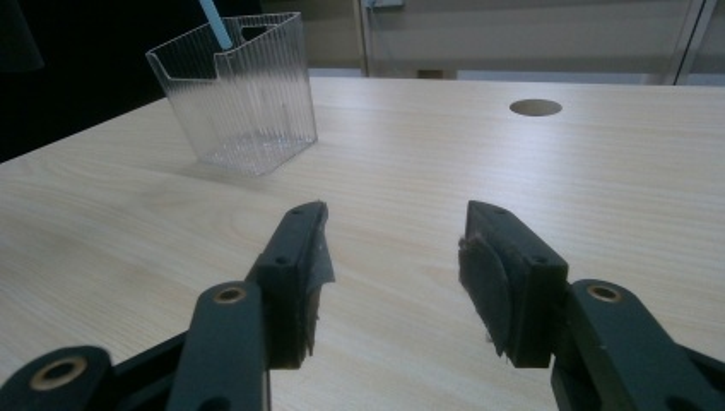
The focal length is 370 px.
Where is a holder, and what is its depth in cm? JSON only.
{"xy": [240, 95], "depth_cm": 28.0}
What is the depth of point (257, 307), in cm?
6.5
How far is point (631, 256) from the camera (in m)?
0.20
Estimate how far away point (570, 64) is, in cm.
131.1
